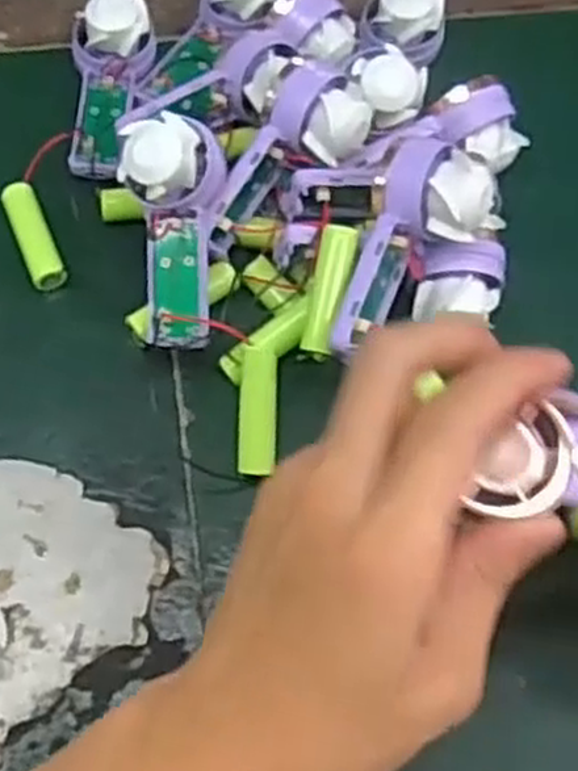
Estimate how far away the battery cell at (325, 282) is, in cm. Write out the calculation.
Endpoints: (343, 225), (310, 354)
Actual size ≈ 5.1 cm
Size in the image = √((343 − 310)² + (354 − 225)²) = 133 px
Focal length ≈ 1000 px
Depth = focal length × actual size ÷ size in the image = 1000 × 5.1 ÷ 133 = 38.3 cm
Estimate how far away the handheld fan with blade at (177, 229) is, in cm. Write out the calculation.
Endpoints: (171, 113), (171, 348)
Actual size ≈ 9.3 cm
Size in the image = 348 − 113 = 235 px
Depth = focal length × actual size ÷ size in the image = 1000 × 9.3 ÷ 235 = 39.6 cm
